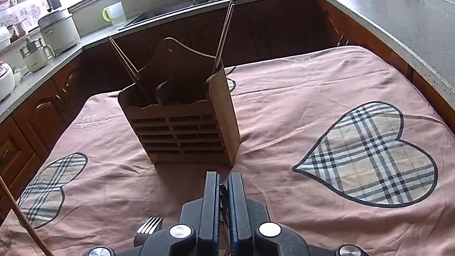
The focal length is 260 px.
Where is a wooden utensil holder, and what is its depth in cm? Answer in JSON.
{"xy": [198, 131], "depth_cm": 35.7}
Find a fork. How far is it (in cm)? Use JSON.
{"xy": [154, 223], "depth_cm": 31.7}
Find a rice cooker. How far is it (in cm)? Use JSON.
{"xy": [59, 30], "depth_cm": 149.9}
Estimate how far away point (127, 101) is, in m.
0.375
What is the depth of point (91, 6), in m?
1.906
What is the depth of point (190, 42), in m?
1.443
